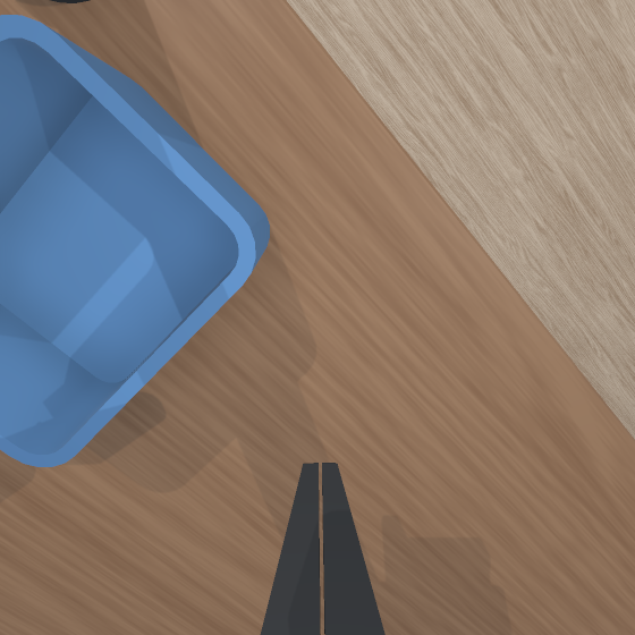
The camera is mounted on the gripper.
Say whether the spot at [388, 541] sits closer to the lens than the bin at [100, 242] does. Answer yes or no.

no

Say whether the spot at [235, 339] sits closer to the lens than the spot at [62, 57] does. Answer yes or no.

no

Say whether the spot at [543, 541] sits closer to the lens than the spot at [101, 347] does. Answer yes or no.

no

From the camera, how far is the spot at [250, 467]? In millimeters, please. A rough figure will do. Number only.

327

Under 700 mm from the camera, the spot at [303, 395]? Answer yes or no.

yes

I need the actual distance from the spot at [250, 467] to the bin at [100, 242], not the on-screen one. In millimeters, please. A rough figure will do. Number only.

198

